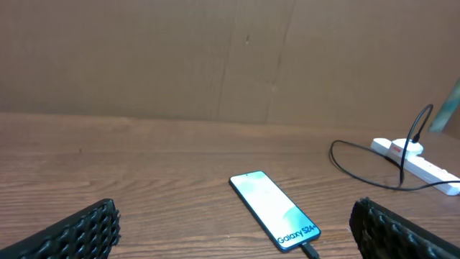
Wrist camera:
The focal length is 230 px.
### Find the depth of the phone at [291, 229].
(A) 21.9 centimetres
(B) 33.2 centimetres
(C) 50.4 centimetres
(B)

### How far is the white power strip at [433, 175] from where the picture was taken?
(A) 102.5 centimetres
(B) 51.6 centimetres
(B)

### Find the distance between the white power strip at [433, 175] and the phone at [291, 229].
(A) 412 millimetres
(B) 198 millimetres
(A)

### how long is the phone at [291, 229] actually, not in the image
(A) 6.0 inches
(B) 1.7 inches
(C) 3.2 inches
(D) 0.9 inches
(A)

